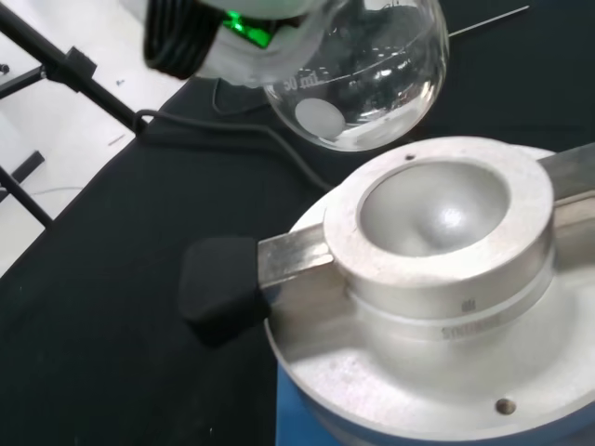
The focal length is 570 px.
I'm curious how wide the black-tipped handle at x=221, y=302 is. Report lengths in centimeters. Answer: Just about 2.9 cm.
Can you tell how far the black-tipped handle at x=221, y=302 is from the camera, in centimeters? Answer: The black-tipped handle at x=221, y=302 sits about 19.8 cm away.
